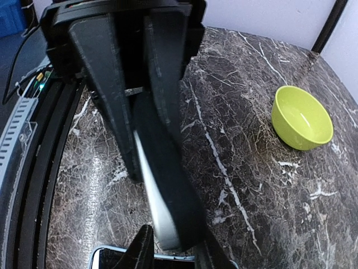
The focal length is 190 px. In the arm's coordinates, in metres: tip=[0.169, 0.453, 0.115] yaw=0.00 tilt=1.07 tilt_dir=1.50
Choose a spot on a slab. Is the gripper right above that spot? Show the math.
Slab: pixel (167, 185)
Spot straight below the gripper: (174, 232)
Error right in the picture ~ -0.008 m
Error up in the picture ~ 0.011 m
Picture right, in the arm's axes = (cos(yaw), sin(yaw)) = (cos(0.00), sin(0.00)) = (1.000, 0.000)
Picture up, in the arm's axes = (-sin(yaw), cos(yaw)) = (0.000, 1.000)
Move = error right * picture right + error up * picture up = -0.008 * (1.000, 0.000) + 0.011 * (0.000, 1.000) = (-0.008, 0.011) m
Target = tip + move = (0.169, 0.453) + (-0.008, 0.011) = (0.161, 0.464) m
Distance to move = sqrt((-0.008)**2 + 0.011**2) = 0.014 m
Lined up (within 0.02 m)? 0.014 < 0.02, so yes
